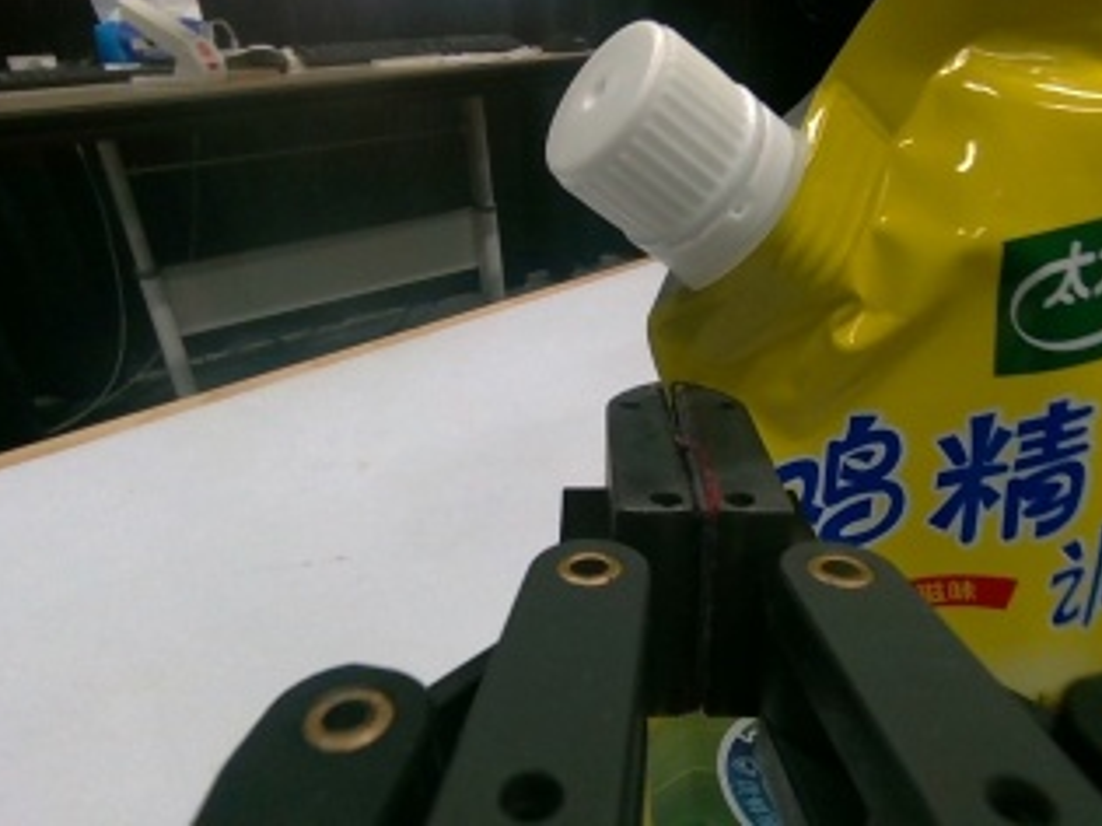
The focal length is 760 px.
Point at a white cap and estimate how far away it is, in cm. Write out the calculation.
Location: (673, 152)
Edges: (616, 223), (729, 81)
Span in pixels = √((729 − 616)² + (223 − 81)²) = 181 px
Real span ≈ 2.2 cm
Depth = focal length × real span ÷ span in pixels = 760 × 2.2 ÷ 181 = 9.2 cm
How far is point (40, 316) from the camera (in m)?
1.537
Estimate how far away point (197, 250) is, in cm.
152.7
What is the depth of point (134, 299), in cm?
153.7
